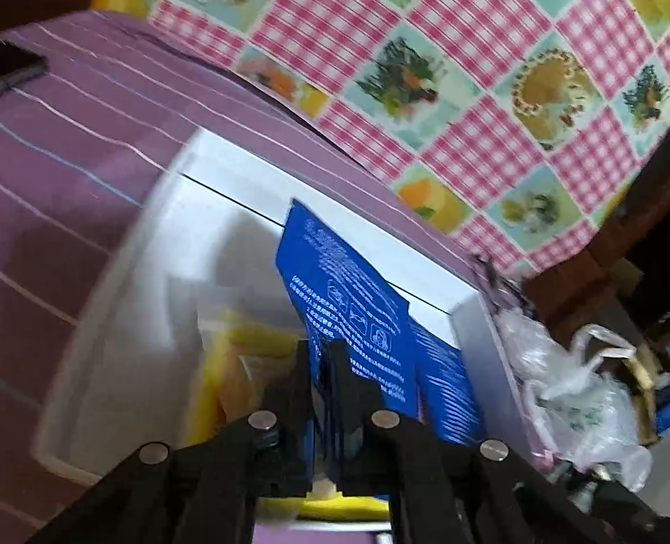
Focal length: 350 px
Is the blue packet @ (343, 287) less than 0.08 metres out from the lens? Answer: nope
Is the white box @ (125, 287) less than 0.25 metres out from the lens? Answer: yep
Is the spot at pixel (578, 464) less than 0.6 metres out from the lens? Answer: yep
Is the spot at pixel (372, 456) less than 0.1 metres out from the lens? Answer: yep
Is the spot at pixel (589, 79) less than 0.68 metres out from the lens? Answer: yep
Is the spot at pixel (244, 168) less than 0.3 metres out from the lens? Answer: yep
